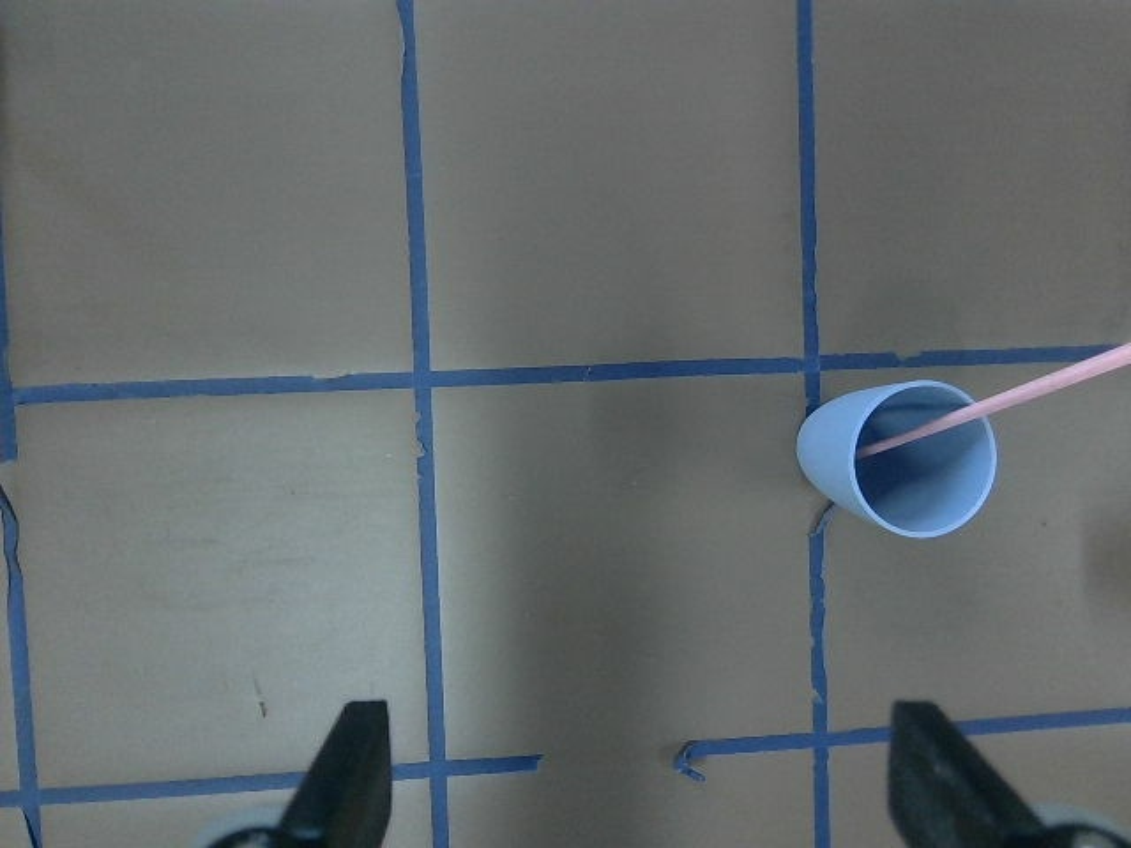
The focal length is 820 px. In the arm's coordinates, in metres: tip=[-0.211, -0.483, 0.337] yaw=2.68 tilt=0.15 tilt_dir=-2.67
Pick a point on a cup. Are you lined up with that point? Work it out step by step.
Cup: pixel (895, 465)
Where the gripper would land: (545, 527)
Error right in the image ~ 0.208 m
Error up in the image ~ 0.034 m
Image right, in the arm's axes = (cos(yaw), sin(yaw)) = (cos(2.68), sin(2.68)) = (-0.895, 0.445)
Image up, in the arm's axes = (-sin(yaw), cos(yaw)) = (-0.445, -0.895)
Move = error right * image right + error up * image up = 0.208 * (-0.895, 0.445) + 0.034 * (-0.445, -0.895) = (-0.201, 0.062) m
Target = tip + move = (-0.211, -0.483) + (-0.201, 0.062) = (-0.412, -0.421) m
Length of the move = sqrt((-0.201)**2 + 0.062**2) = 0.210 m
Lined up (within 0.02 m)? 0.210 >= 0.02, so no
